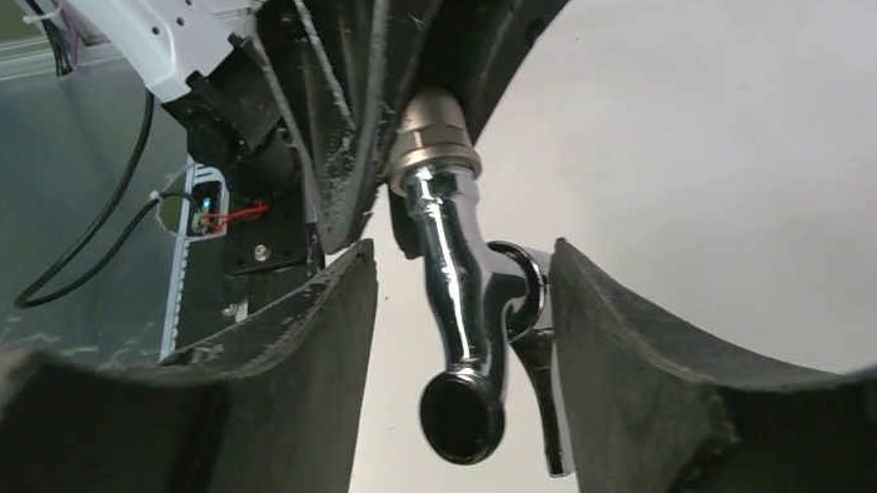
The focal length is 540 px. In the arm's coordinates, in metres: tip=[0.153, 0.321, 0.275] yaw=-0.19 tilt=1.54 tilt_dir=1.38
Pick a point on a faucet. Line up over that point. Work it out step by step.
Faucet: at (486, 277)
Where the gripper would land: (464, 253)
Error right in the picture ≈ 0.007 m
Error up in the picture ≈ -0.016 m
Picture right, in the arm's axes = (cos(yaw), sin(yaw)) = (cos(-0.19), sin(-0.19)) = (0.982, -0.189)
Picture up, in the arm's axes = (-sin(yaw), cos(yaw)) = (0.189, 0.982)
Move = error right × picture right + error up × picture up = 0.007 × (0.982, -0.189) + (-0.016) × (0.189, 0.982) = (0.004, -0.017) m
Target = tip + move = (0.153, 0.321) + (0.004, -0.017) = (0.157, 0.304) m
Distance to move = √(0.004² + (-0.017)²) = 0.017 m
Lined up already (within 0.02 m)? 0.017 < 0.02, so yes
